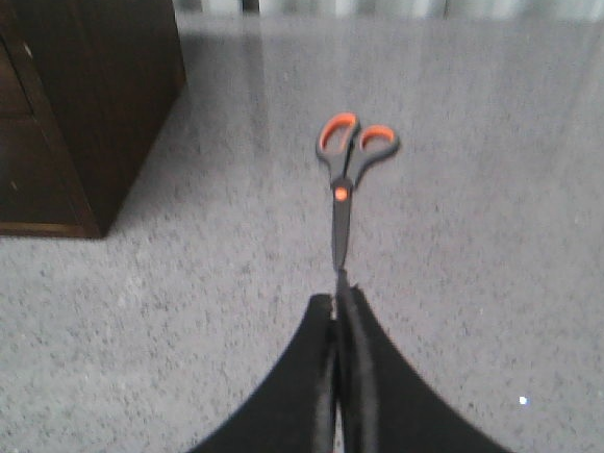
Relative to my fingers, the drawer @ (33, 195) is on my left.
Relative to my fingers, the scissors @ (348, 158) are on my right.
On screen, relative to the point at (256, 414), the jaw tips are higher.
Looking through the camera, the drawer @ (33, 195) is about 36 centimeters away.
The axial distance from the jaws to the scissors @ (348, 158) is 36 centimeters.
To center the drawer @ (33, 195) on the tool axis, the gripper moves 21 centimeters left and 6 centimeters down.
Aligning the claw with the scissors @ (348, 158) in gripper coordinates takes 1 centimeter right and 7 centimeters down.
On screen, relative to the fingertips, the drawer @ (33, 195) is higher.
